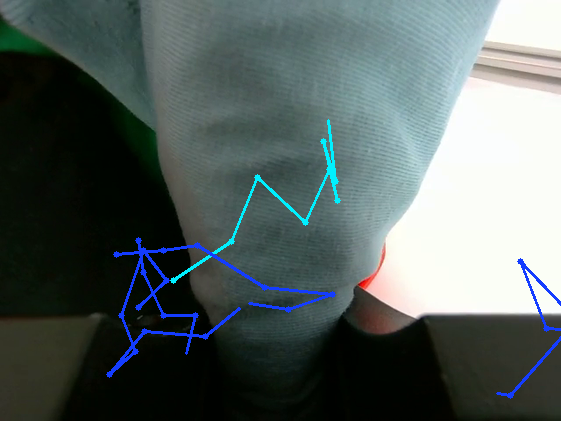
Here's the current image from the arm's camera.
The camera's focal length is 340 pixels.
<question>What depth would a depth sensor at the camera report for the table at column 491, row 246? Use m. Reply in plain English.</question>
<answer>It's 0.295 m away.</answer>
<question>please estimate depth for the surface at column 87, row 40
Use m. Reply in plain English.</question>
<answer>Depth: 0.073 m.</answer>
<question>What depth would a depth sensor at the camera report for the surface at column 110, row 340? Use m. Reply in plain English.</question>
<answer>Roughly 0.034 m.</answer>
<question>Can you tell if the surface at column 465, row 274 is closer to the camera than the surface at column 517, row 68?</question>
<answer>Yes</answer>
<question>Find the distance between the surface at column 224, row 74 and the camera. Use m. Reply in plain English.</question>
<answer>Roughly 0.068 m.</answer>
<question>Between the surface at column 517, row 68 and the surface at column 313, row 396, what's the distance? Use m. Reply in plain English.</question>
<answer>Close to 0.448 m.</answer>
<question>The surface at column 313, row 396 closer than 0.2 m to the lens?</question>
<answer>Yes</answer>
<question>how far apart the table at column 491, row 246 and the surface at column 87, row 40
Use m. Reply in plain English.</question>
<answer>Looks like 0.323 m.</answer>
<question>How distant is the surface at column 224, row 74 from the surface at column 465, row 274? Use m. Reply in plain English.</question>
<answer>Around 0.288 m, point to point.</answer>
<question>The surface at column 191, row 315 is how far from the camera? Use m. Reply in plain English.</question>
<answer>Close to 0.080 m.</answer>
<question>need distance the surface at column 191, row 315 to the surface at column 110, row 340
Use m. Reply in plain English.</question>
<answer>Best guess: 0.048 m.</answer>
